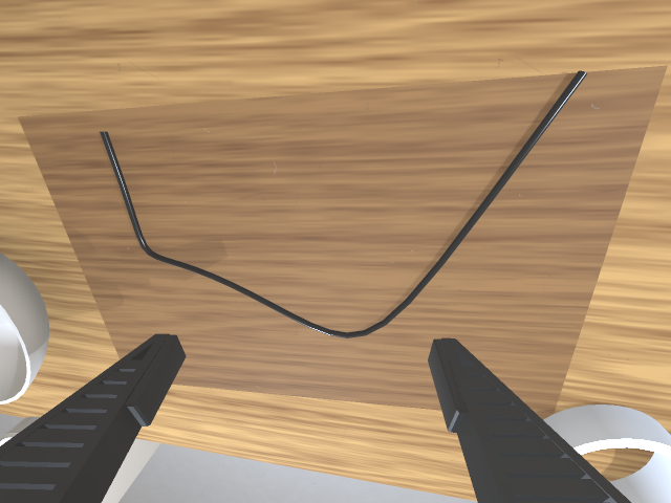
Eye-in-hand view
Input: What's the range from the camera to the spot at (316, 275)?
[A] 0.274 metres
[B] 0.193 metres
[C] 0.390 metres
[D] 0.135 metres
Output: B
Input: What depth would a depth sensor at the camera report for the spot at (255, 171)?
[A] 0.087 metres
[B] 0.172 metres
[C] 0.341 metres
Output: B
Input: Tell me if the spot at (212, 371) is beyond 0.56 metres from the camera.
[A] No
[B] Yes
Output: A
